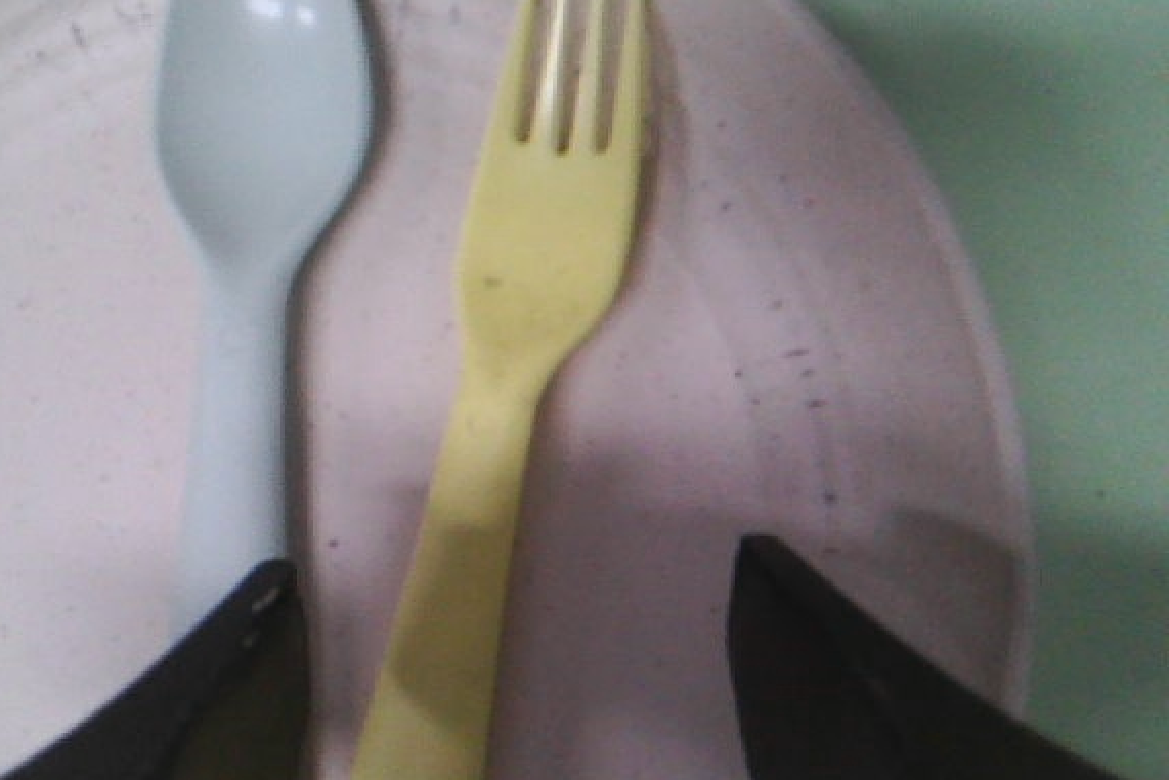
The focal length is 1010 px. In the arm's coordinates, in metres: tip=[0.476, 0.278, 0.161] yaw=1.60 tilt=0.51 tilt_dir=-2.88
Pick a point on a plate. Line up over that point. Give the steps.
Plate: pixel (793, 377)
Spot straight below the gripper: (558, 597)
Error right in the image ~ 0.035 m
Error up in the image ~ 0.031 m
Image right, in the arm's axes = (cos(yaw), sin(yaw)) = (cos(1.60), sin(1.60)) = (-0.029, 1.000)
Image up, in the arm's axes = (-sin(yaw), cos(yaw)) = (-1.000, -0.029)
Move = error right * image right + error up * image up = 0.035 * (-0.029, 1.000) + 0.031 * (-1.000, -0.029) = (-0.032, 0.034) m
New position = tip + move = (0.476, 0.278) + (-0.032, 0.034) = (0.444, 0.312) m
Distance to move = sqrt((-0.032)**2 + 0.034**2) = 0.047 m
Lined up already (within 0.02 m)? 0.047 >= 0.02, so no
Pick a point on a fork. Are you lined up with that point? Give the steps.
Fork: pixel (551, 203)
Spot straight below the gripper: (558, 597)
Error right in the image ~ 0.001 m
Error up in the image ~ 0.056 m
Image right, in the arm's axes = (cos(yaw), sin(yaw)) = (cos(1.60), sin(1.60)) = (-0.029, 1.000)
Image up, in the arm's axes = (-sin(yaw), cos(yaw)) = (-1.000, -0.029)
Move = error right * image right + error up * image up = 0.001 * (-0.029, 1.000) + 0.056 * (-1.000, -0.029) = (-0.056, -0.001) m
New position = tip + move = (0.476, 0.278) + (-0.056, -0.001) = (0.420, 0.277) m
Distance to move = sqrt((-0.056)**2 + (-0.001)**2) = 0.056 m
Lined up (within 0.02 m)? 0.056 >= 0.02, so no
